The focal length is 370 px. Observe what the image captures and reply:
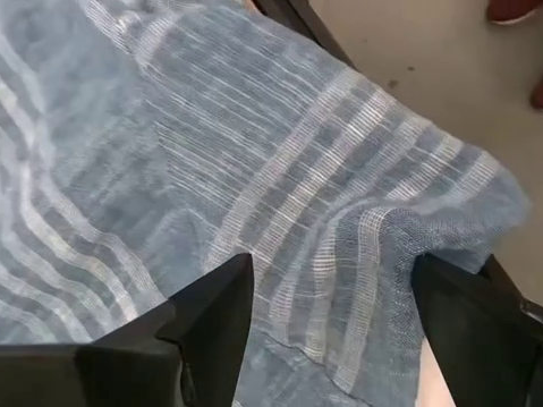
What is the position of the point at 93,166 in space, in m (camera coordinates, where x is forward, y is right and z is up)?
(0.173, -0.081, 0.017)

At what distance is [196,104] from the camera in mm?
155

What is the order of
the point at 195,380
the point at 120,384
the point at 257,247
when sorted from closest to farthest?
1. the point at 120,384
2. the point at 195,380
3. the point at 257,247

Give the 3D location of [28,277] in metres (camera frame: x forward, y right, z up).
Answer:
(0.180, -0.114, -0.035)

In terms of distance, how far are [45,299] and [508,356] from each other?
0.197m

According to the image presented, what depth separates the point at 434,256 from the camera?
9.7 centimetres

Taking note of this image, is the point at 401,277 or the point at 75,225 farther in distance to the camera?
the point at 75,225

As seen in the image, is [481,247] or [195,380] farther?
[481,247]

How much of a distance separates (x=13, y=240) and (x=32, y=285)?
0.89 inches

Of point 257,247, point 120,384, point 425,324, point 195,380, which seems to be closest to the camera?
point 120,384

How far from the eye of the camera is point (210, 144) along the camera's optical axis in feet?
0.502

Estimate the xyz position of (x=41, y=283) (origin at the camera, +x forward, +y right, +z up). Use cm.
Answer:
(18.1, -10.9, -3.8)

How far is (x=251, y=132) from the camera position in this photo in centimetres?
14.6

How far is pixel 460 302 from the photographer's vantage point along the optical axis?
0.247ft

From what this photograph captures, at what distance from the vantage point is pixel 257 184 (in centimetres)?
14.5

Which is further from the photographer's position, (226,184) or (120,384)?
(226,184)

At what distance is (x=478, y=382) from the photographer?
0.070 m

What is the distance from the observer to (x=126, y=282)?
0.176 m

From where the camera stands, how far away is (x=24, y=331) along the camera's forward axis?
7.46 inches

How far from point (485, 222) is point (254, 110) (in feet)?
0.301

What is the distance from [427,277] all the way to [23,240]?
17.9cm

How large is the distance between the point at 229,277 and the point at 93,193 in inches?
4.39

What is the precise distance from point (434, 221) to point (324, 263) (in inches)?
1.52
